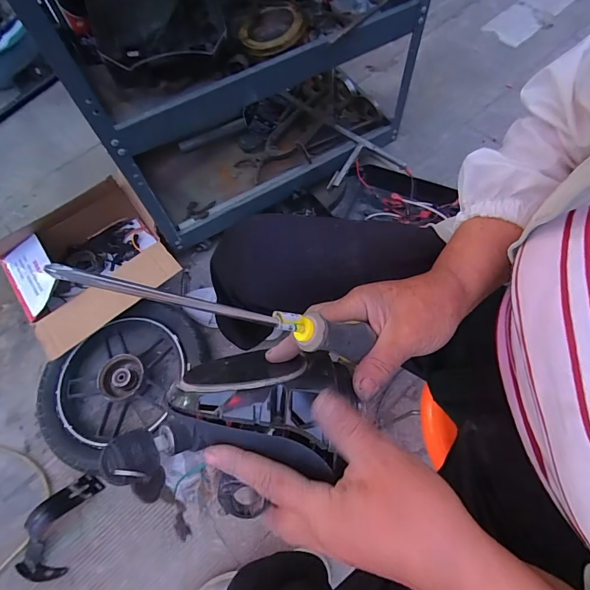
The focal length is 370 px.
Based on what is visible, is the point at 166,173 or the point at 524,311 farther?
the point at 166,173

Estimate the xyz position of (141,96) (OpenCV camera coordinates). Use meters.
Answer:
(-0.294, -0.381, 0.704)

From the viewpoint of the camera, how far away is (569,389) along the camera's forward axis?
0.207 m

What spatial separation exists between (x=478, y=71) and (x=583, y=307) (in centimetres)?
138.9

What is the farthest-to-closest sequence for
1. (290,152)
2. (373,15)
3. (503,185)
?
(290,152)
(373,15)
(503,185)

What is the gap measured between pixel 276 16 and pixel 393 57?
763 mm

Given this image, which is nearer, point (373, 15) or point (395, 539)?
point (395, 539)

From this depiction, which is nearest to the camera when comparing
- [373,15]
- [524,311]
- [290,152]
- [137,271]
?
[524,311]

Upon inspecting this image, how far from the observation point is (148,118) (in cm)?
60.7

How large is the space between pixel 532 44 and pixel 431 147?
69.8 centimetres

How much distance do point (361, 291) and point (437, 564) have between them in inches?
6.97

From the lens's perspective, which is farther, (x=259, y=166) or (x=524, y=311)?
(x=259, y=166)

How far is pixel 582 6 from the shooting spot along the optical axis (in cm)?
136.7

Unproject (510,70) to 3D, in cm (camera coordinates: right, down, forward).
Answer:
(74.6, -78.1, 126.0)

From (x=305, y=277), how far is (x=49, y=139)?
1231mm

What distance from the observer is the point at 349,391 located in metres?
0.285

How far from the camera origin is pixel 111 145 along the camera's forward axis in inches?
24.19

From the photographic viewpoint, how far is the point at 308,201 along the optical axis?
3.305 feet

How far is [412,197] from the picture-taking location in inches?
39.61

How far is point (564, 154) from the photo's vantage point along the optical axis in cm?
28.8

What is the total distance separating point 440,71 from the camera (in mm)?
1242

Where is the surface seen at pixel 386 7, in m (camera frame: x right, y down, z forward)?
(0.178, -0.560, 0.704)

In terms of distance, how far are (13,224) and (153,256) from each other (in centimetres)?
54.8
